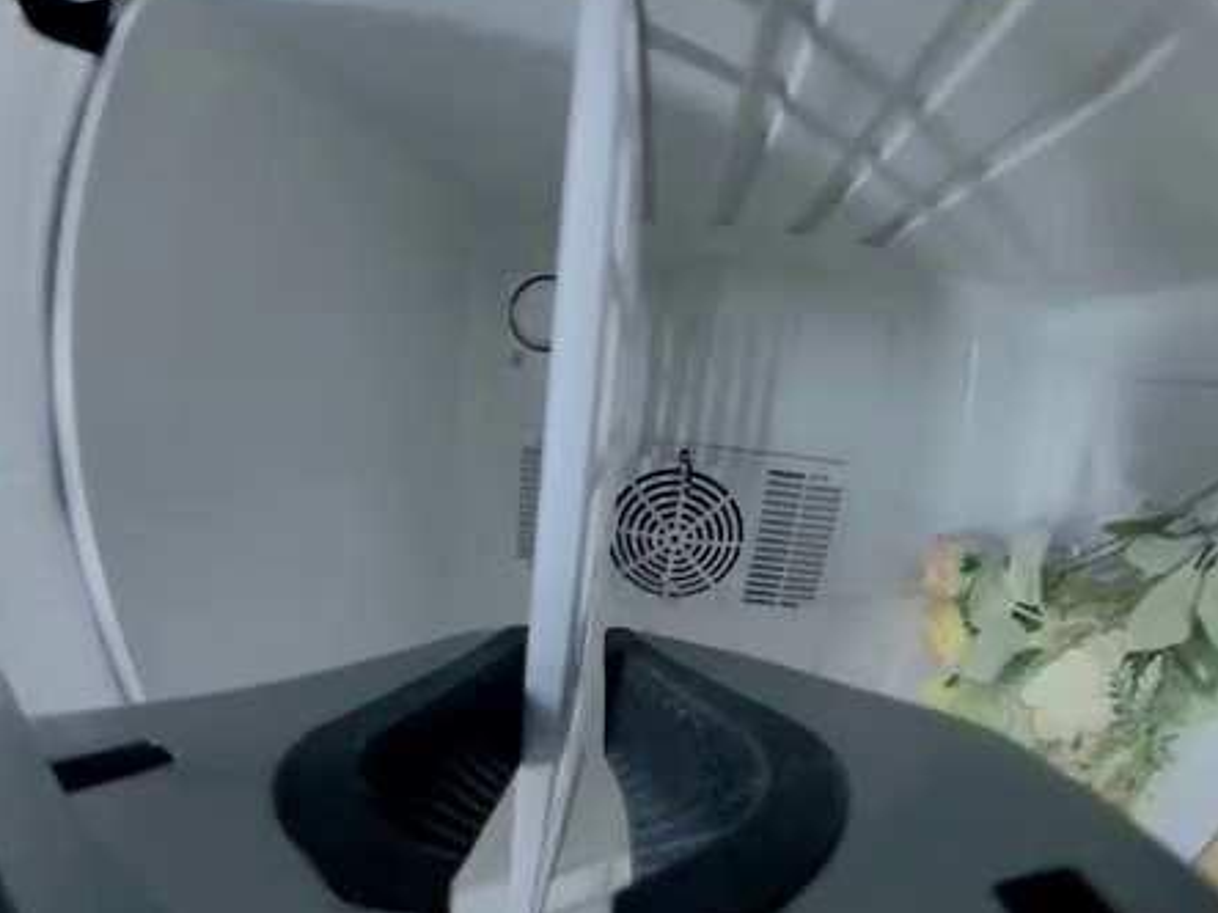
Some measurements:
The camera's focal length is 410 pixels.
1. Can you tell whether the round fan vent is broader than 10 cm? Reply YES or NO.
NO.
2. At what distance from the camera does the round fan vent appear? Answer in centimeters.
24.0
